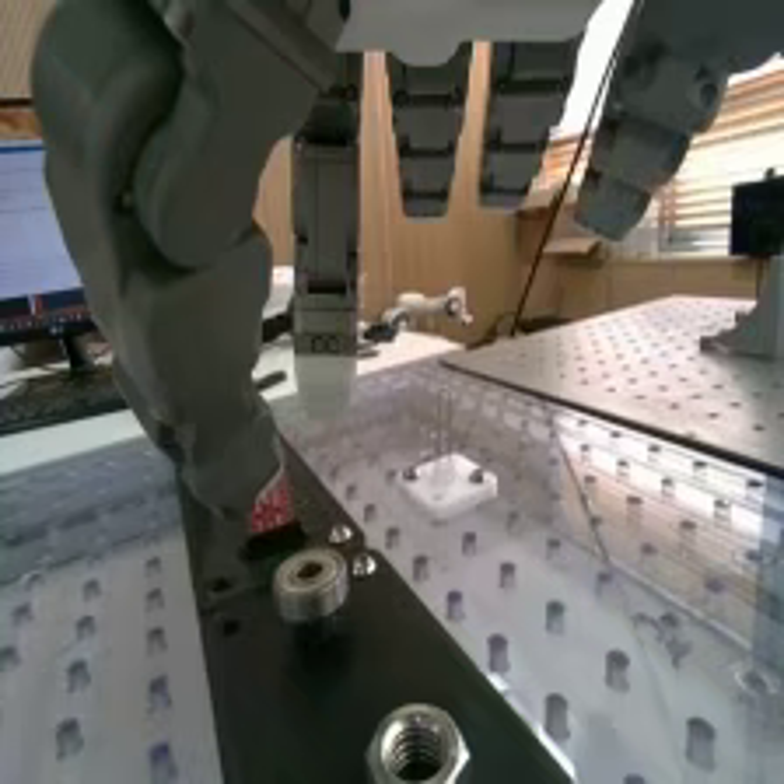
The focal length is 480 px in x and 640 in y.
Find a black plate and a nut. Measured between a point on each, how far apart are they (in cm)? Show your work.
Black plate: pixel (281, 701), depth: about 13.1 cm
Nut: pixel (386, 754), depth: about 9.4 cm
Gap in the image plane: about 3.1 cm
Depth gap = 13.1 - 9.4 = 3.7 cm
Distance = sqrt(gap in the image plane^2 + depth gap^2) = sqrt(3.1^2 + 3.7^2) = 4.8 cm
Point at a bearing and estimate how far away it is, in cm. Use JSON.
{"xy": [313, 603], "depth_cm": 14.3}
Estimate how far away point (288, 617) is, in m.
0.144
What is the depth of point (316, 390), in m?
0.138
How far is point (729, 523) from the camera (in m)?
0.191
